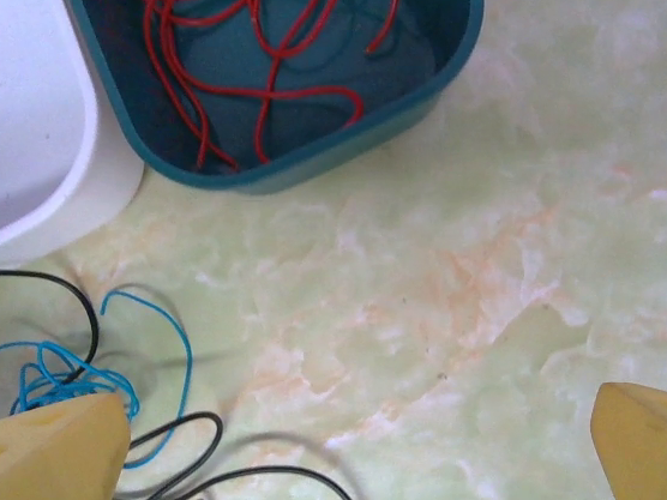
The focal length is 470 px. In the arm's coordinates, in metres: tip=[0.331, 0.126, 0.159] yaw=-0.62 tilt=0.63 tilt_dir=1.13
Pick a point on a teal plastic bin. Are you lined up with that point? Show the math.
Teal plastic bin: pixel (455, 49)
Going straight down, the gripper lands at: (394, 354)
Offset right in the image ~ 0.034 m
Offset up in the image ~ 0.130 m
Image right, in the arm's axes = (cos(yaw), sin(yaw)) = (cos(-0.62), sin(-0.62)) = (0.814, -0.581)
Image up, in the arm's axes = (-sin(yaw), cos(yaw)) = (0.581, 0.814)
Move = offset right * image right + offset up * image up = 0.034 * (0.814, -0.581) + 0.130 * (0.581, 0.814) = (0.103, 0.086) m
Goal = tip + move = (0.331, 0.126) + (0.103, 0.086) = (0.434, 0.212) m
Distance to move = sqrt(0.103**2 + 0.086**2) = 0.134 m
Lined up (within 0.02 m)? 0.134 >= 0.02, so no
